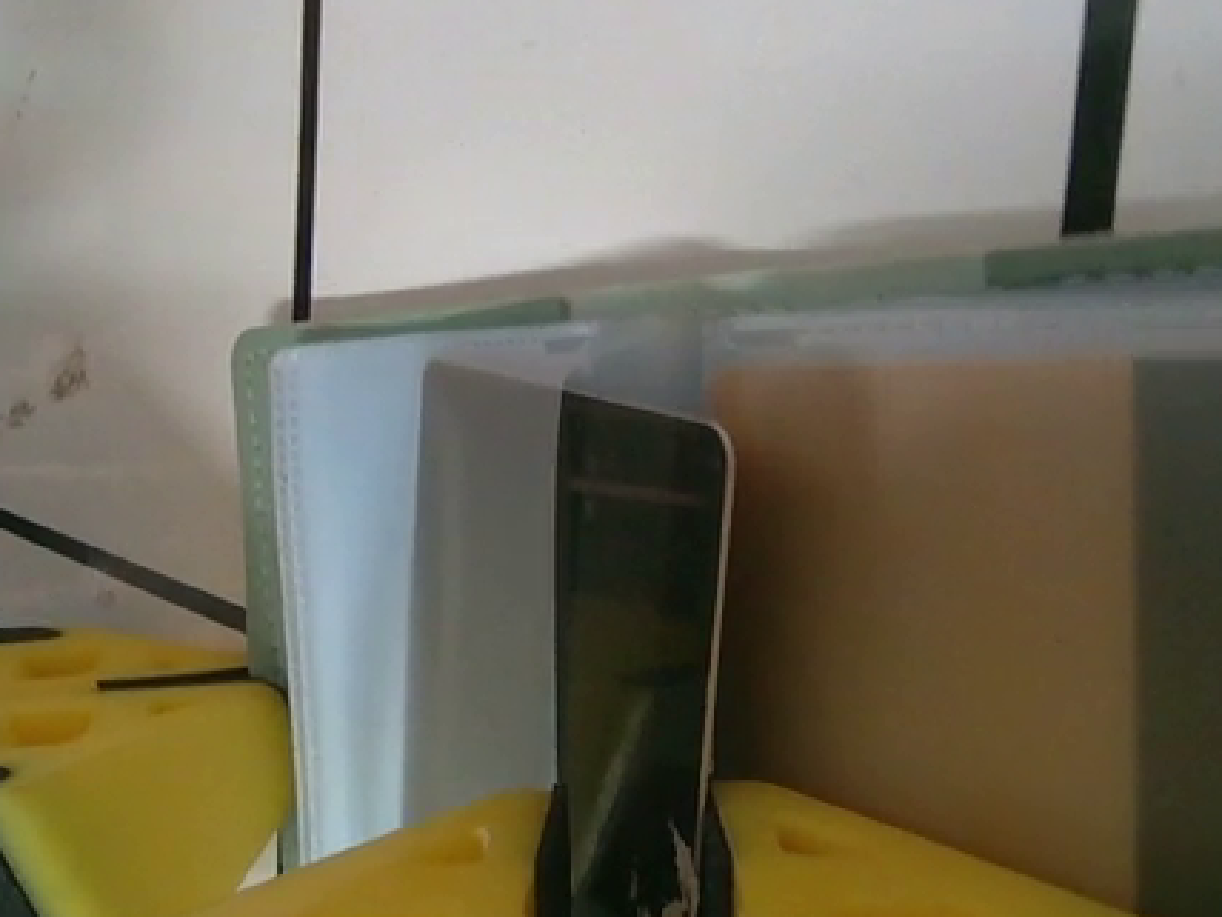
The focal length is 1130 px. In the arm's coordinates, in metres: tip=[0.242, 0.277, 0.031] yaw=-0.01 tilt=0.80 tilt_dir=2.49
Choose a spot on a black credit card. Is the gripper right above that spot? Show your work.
Black credit card: pixel (635, 678)
Spot straight below the gripper: (638, 842)
Offset right in the picture ≈ -0.001 m
Offset up in the picture ≈ 0.013 m
Picture right, in the arm's axes = (cos(yaw), sin(yaw)) = (cos(-0.01), sin(-0.01)) = (1.000, -0.010)
Picture up, in the arm's axes = (-sin(yaw), cos(yaw)) = (0.010, 1.000)
Move = offset right × picture right + offset up × picture up = -0.001 × (1.000, -0.010) + 0.013 × (0.010, 1.000) = (-0.001, 0.013) m
Goal = tip + move = (0.242, 0.277) + (-0.001, 0.013) = (0.241, 0.290) m
Distance to move = √((-0.001)² + 0.013²) = 0.013 m
Lined up (within 0.02 m)? 0.013 < 0.02, so yes
